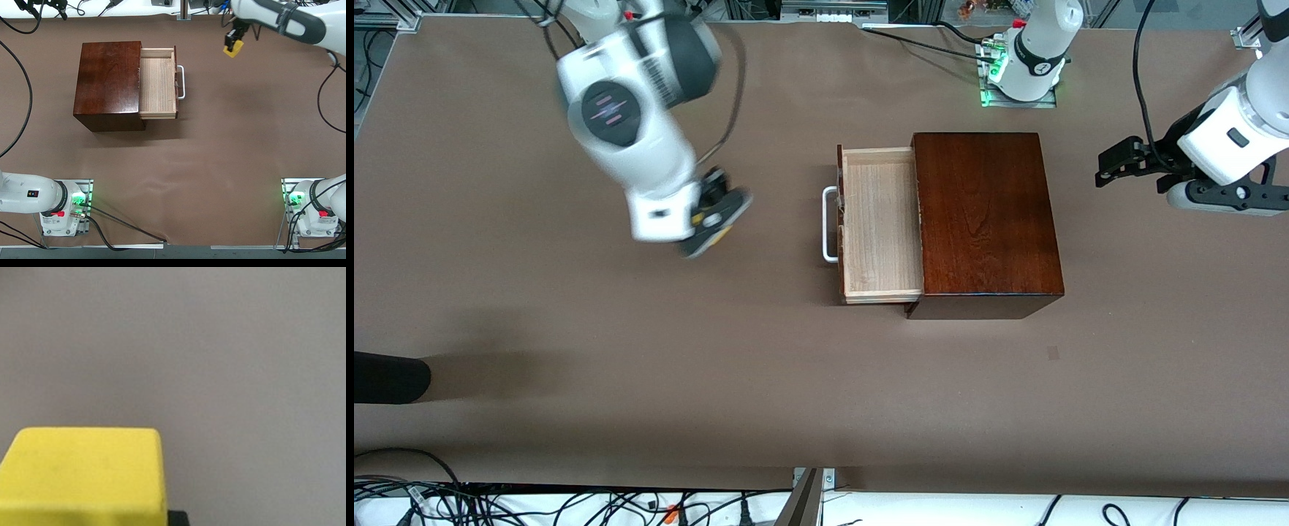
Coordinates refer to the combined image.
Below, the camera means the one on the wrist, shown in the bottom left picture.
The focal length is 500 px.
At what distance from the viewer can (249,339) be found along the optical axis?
0.44m

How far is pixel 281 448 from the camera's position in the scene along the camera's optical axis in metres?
0.47

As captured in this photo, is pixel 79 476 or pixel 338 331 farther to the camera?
pixel 338 331

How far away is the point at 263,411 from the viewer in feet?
1.49

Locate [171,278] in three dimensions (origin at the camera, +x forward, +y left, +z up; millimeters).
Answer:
(420, 2, 100)

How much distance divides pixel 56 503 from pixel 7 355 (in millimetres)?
329

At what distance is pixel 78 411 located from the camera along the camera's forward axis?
44.8cm

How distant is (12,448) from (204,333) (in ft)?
0.96

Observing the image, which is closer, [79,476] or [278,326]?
[79,476]

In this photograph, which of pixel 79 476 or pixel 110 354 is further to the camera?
pixel 110 354

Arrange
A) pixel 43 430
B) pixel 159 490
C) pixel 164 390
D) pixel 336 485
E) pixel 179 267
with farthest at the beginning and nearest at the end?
pixel 336 485 → pixel 164 390 → pixel 179 267 → pixel 43 430 → pixel 159 490

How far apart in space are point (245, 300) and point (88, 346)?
0.14 m

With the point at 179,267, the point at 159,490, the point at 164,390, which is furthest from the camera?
the point at 164,390

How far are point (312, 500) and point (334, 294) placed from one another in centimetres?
18.6

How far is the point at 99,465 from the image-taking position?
0.490ft

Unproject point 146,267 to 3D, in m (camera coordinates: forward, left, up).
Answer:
(0.416, 0.022, 0.109)

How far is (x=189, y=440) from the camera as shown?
460mm

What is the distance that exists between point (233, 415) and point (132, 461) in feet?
1.01

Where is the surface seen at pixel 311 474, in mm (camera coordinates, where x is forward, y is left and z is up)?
(473, -123, -69)

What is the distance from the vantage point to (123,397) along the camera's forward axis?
0.45 meters

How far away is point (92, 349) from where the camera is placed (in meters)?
0.43

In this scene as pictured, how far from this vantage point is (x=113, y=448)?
162mm

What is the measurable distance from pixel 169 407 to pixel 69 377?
0.09 m
